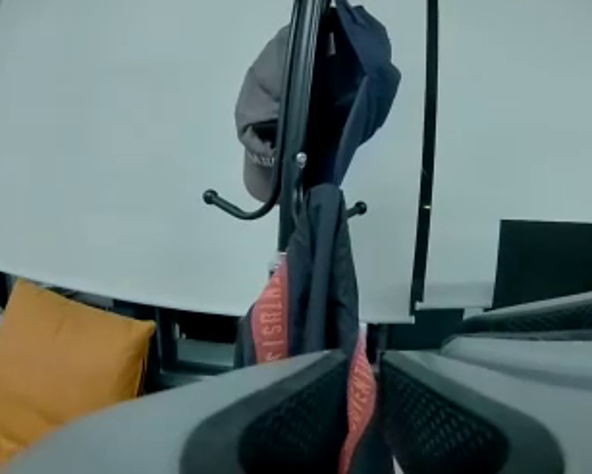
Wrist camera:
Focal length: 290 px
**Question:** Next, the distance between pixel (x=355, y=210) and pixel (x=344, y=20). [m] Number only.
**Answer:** 0.262

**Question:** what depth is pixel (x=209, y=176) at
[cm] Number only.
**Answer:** 73.6

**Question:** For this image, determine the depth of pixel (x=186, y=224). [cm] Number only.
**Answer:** 75.3

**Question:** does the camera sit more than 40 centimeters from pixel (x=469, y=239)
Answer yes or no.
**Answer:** yes

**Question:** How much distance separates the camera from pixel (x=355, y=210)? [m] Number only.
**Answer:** 0.424

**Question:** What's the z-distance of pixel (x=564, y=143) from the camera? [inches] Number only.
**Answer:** 24.9

